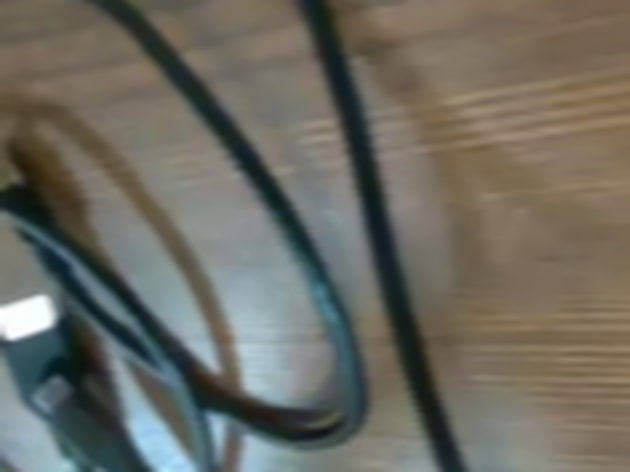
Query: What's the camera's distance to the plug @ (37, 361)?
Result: Looks like 32.5 centimeters.
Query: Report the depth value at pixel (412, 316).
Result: Looks like 24.5 centimeters.
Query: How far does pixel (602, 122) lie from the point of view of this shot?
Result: I'd estimate 19.9 centimeters.
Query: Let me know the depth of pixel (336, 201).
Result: It's roughly 24.5 centimeters from the lens.
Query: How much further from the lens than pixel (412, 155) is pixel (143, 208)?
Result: I'd say 5.9 centimeters.
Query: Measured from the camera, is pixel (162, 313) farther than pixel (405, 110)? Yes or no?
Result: Yes
